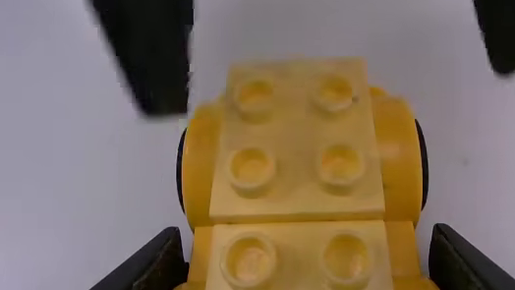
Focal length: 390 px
From the fingertips, the distance to the block at column 314, row 279 comes to 3.2 cm.
